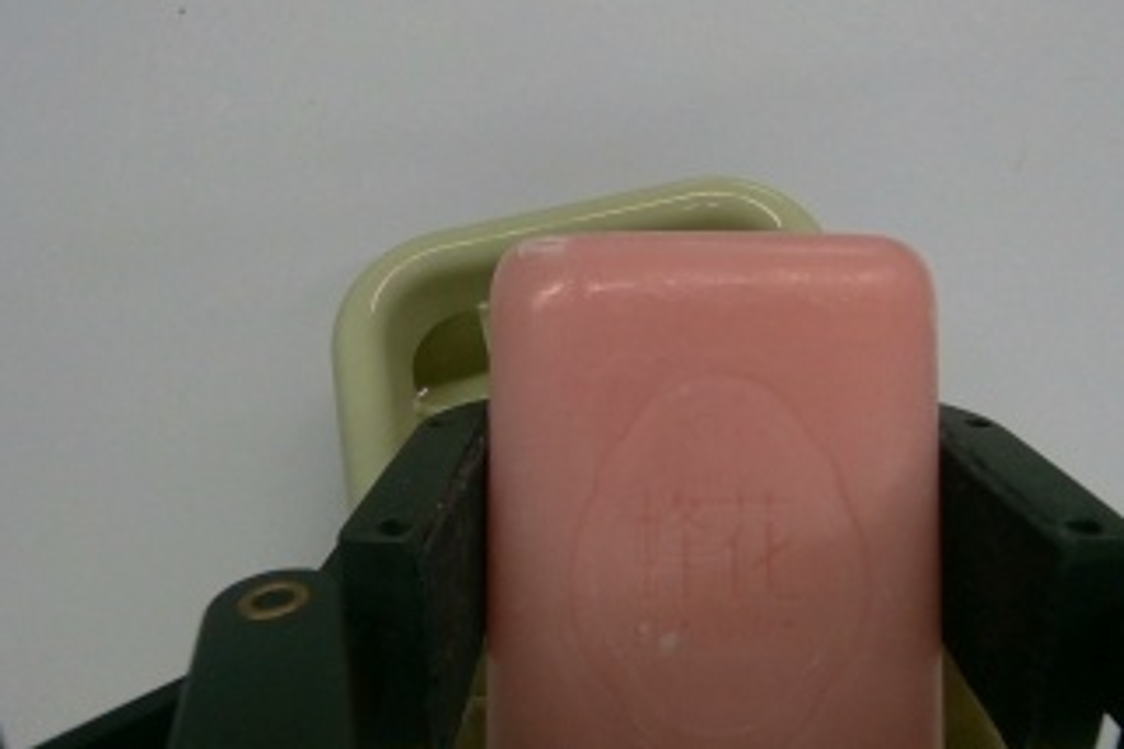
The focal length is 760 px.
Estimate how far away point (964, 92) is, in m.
0.185
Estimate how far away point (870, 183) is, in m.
0.174
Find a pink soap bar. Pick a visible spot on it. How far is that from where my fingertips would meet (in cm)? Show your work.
Where the fingertips would meet: at (684, 463), depth ≈ 11.4 cm
Pink soap bar: at (716, 600), depth ≈ 7.2 cm
Ahead = object depth - fingertip depth = 7.2 - 11.4 = -4.2 cm
Right of the fingertips ≈ 0.0 cm
Down from the fingertips ≈ 1.0 cm
Total distance = √(ahead² + right² + down²) = √((-4.2)² + 0.0² + 1.0²) = 4.3 cm
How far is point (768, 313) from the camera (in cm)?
7.5
